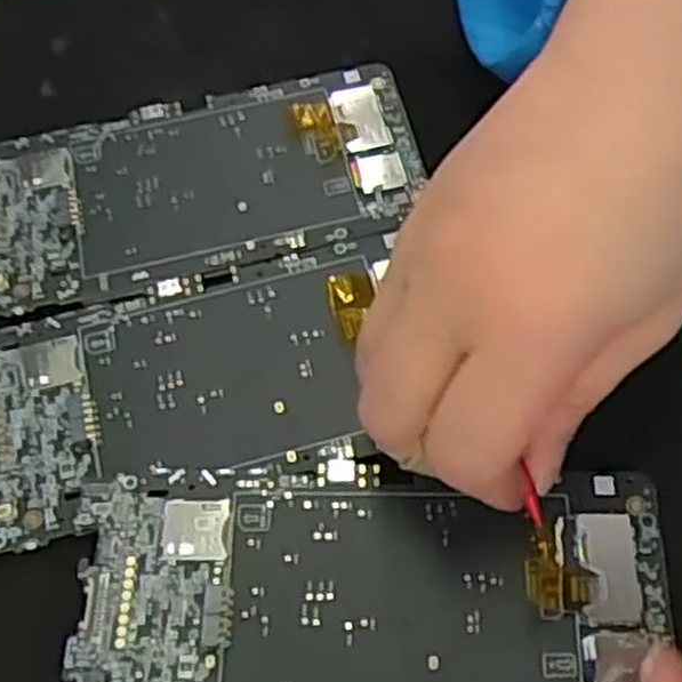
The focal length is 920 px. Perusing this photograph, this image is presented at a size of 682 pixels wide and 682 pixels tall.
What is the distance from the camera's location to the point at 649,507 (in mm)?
247

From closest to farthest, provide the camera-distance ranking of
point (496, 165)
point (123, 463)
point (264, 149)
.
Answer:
point (496, 165) < point (123, 463) < point (264, 149)

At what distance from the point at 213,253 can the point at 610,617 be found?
0.536 feet

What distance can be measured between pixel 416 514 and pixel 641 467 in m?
0.06

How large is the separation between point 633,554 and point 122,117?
0.23 m

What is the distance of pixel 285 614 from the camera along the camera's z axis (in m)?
0.24

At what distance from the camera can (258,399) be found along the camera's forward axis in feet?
0.90

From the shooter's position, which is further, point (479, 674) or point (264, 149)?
point (264, 149)

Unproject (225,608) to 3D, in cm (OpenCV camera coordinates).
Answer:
(-3.0, 7.0, 24.0)

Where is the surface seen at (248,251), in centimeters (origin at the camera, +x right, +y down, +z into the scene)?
(-3.0, -2.9, 29.8)

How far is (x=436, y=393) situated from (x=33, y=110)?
21.3 centimetres

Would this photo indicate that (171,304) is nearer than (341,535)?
No

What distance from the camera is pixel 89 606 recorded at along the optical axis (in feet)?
0.80

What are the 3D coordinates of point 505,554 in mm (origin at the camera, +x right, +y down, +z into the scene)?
(44, 57, 243)

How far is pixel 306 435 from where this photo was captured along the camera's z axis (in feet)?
0.87

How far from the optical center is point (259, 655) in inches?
9.27

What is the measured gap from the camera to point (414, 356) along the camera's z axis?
212mm

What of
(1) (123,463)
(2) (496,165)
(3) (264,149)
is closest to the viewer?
(2) (496,165)

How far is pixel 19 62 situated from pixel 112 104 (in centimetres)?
5.1

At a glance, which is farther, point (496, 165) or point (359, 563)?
point (359, 563)

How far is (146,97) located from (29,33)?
0.07 m

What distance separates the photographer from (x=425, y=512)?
0.25 metres

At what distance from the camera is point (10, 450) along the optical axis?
271mm
